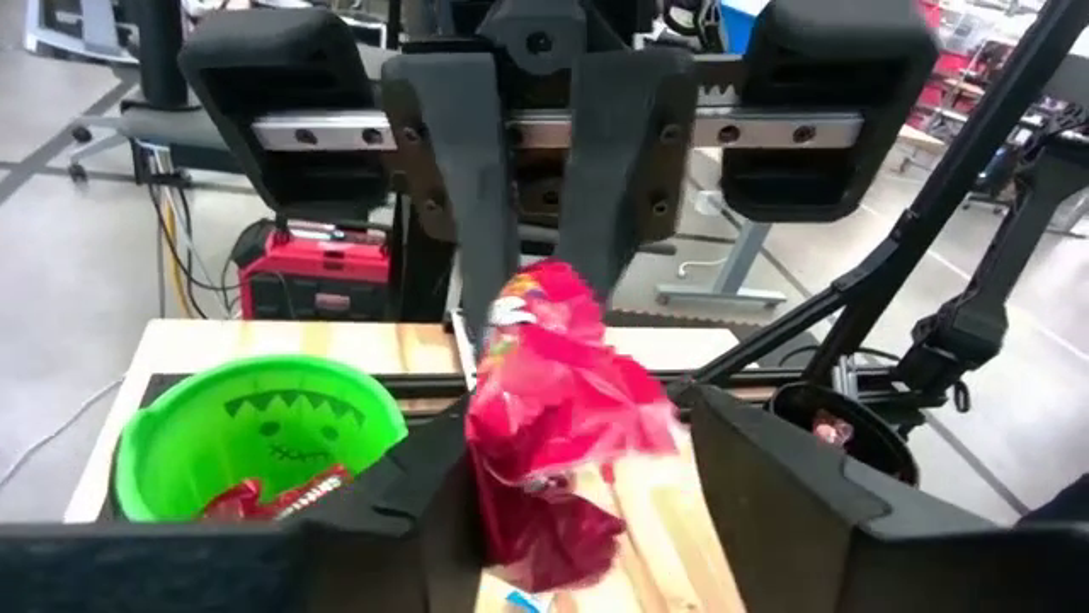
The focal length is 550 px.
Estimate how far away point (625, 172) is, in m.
0.125
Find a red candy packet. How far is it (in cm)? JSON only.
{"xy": [569, 406], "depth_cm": 8.0}
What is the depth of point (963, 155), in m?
0.531
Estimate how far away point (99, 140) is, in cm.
238.7
